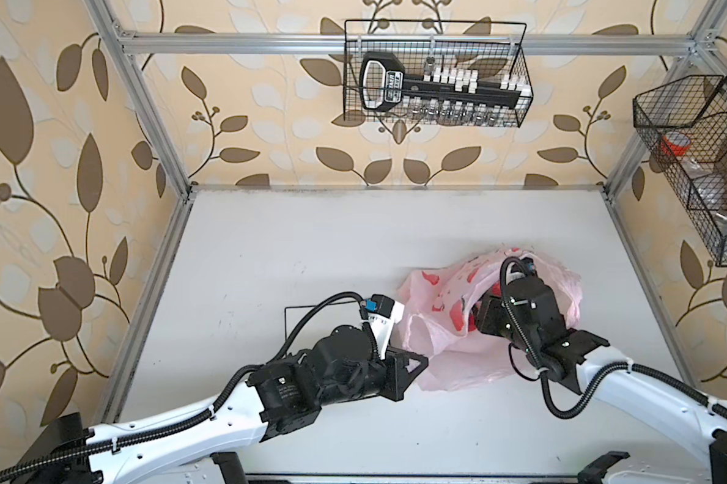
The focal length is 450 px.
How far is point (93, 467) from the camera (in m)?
0.43
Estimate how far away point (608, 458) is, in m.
0.68
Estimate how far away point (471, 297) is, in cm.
78.8
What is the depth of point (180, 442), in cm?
47.1
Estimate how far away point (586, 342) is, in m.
0.63
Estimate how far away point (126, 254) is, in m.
1.02
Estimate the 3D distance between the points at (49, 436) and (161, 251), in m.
0.77
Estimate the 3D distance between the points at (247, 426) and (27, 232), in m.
0.51
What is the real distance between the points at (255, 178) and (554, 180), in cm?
83.3
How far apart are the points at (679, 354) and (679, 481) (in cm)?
54.0
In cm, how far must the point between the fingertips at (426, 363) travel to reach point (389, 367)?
10.6
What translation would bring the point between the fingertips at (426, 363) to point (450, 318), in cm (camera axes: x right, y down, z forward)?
5.9, -5.3, 10.9
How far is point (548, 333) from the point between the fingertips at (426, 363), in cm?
19.2
